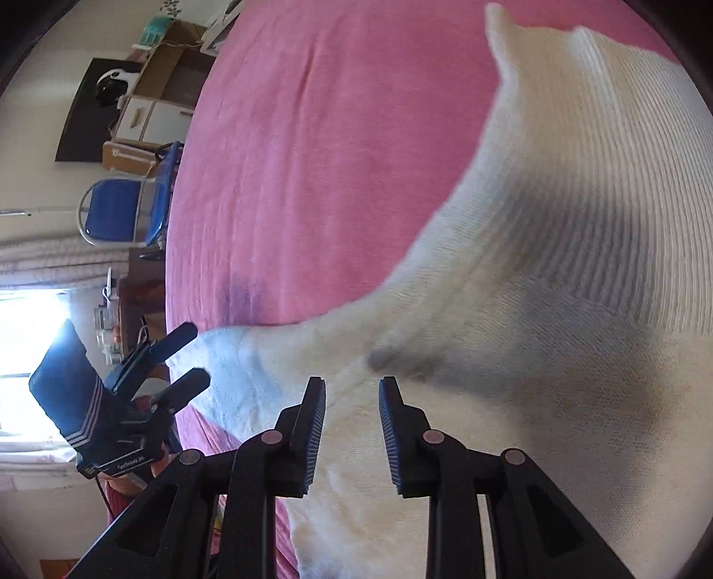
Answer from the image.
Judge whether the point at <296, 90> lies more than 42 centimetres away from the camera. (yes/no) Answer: No.
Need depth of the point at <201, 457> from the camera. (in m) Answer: 0.065 metres.
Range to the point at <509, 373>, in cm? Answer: 10.0 centimetres.
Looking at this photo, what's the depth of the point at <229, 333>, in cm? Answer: 25.9 centimetres.
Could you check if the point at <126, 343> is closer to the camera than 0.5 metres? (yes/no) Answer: No.
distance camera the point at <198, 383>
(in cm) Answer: 17.2 centimetres.
